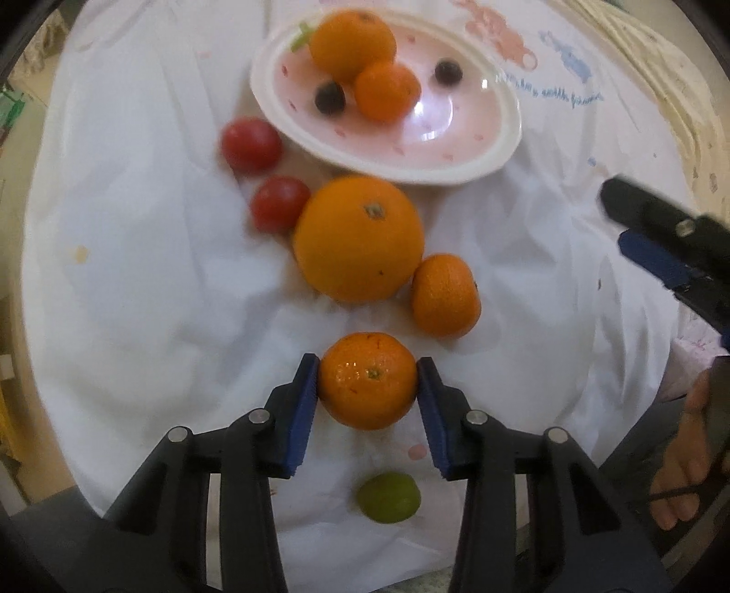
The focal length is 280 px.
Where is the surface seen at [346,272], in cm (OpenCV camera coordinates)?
(-0.8, -0.9, 12.0)

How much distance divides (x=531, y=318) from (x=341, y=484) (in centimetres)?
15.2

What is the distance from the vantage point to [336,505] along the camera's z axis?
11.9 centimetres

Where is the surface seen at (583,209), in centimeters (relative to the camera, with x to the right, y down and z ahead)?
(20.2, -7.8, 19.6)

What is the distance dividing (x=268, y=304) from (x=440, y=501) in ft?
0.497

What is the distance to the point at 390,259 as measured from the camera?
0.121m

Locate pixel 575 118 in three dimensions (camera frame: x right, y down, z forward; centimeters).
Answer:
(23.7, -19.8, 20.5)

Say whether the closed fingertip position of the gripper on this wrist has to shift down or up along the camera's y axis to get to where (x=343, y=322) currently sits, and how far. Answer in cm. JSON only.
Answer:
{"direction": "up", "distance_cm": 2.0}

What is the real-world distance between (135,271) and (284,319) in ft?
0.292

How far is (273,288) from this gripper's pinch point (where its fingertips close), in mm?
61

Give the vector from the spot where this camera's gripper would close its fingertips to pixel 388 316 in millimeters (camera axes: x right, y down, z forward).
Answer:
(12, -22, 19)

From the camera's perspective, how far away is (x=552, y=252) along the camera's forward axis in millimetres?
172

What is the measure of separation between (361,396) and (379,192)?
0.284 ft

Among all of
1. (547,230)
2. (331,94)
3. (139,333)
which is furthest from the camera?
(547,230)

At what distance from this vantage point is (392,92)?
13.8 cm

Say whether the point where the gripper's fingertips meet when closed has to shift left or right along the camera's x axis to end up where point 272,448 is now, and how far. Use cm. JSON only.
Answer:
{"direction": "left", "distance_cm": 2.6}

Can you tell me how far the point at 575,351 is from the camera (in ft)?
0.516

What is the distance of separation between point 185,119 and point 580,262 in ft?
1.002

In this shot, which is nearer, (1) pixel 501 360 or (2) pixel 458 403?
(2) pixel 458 403

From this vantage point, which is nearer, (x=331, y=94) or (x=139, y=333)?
(x=139, y=333)

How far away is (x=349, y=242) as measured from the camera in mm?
115

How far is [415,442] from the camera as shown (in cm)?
13.5

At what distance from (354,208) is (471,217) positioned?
9.3 centimetres

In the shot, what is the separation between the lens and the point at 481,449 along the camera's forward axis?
63mm

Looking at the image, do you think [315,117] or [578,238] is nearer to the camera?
[315,117]

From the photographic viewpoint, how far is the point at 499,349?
0.155 meters

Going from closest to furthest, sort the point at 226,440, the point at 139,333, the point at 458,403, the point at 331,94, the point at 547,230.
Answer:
the point at 226,440
the point at 458,403
the point at 139,333
the point at 331,94
the point at 547,230
